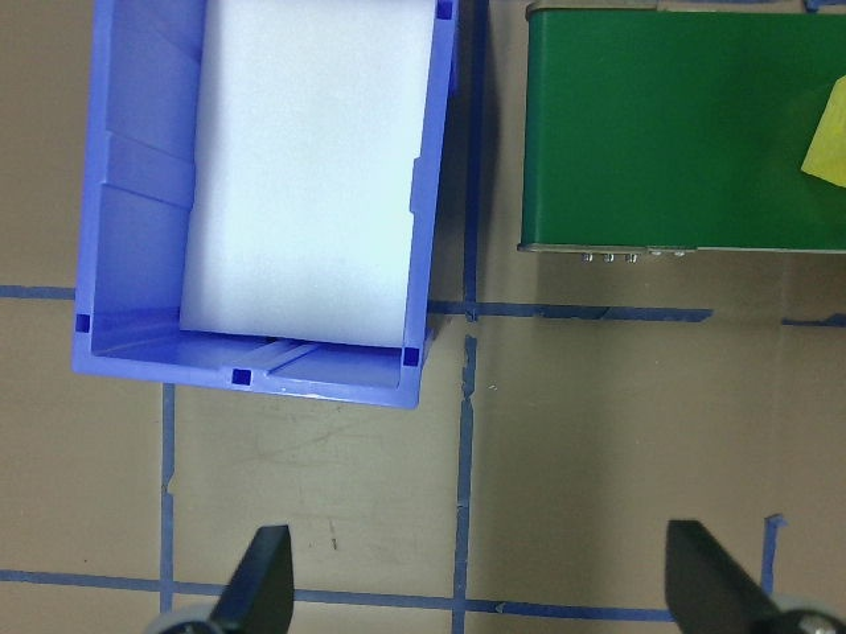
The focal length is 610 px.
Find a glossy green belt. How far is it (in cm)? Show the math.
Pixel: (670, 122)
Endpoints: (526, 126), (813, 131)
Apparent span = sqrt((813 - 526)**2 + (131 - 126)**2) = 287 px
Real span ~ 18.0 cm
Depth = focal length * real span / apparent span = 610 * 18.0 / 287 = 38.3 cm
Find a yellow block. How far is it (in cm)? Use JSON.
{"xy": [824, 164], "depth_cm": 38.3}
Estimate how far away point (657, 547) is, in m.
0.48
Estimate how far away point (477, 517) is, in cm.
48.3
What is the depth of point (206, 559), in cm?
49.9
